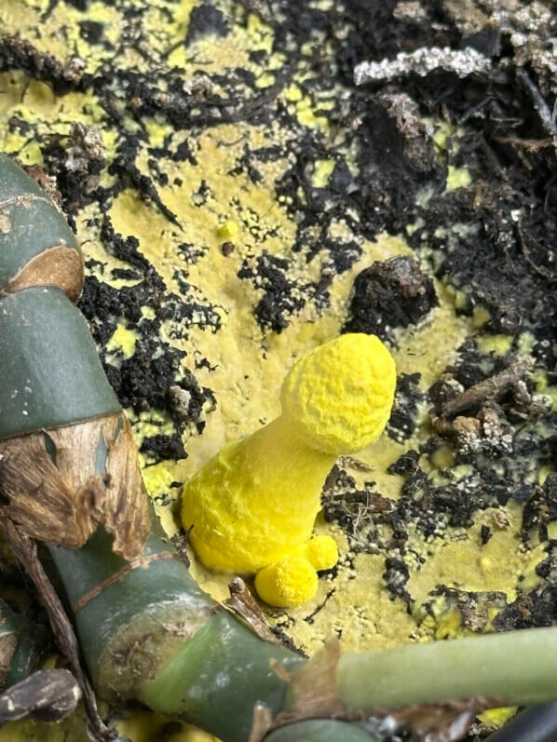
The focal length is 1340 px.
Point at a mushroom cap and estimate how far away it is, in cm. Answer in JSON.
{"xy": [341, 393], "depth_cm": 15.7}
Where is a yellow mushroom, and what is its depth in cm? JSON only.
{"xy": [290, 469], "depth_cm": 17.1}
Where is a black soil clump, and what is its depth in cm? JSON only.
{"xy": [390, 297], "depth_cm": 20.3}
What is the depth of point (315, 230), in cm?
20.9
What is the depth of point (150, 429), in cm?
18.3
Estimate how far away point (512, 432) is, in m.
0.192
